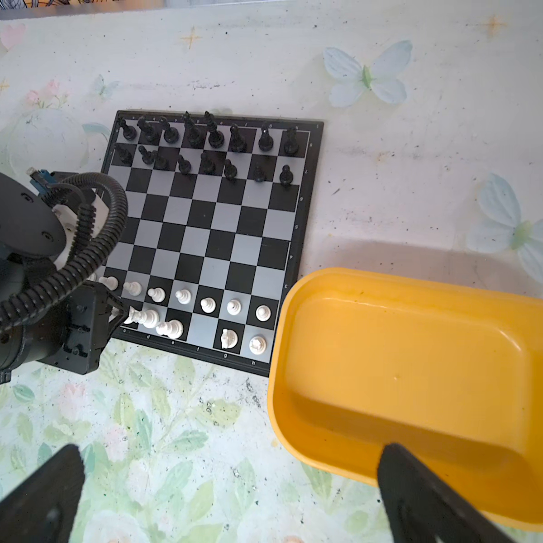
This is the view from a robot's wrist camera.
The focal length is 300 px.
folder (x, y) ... no folder in view
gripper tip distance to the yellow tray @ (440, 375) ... 29.9 centimeters
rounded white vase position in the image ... not in the image
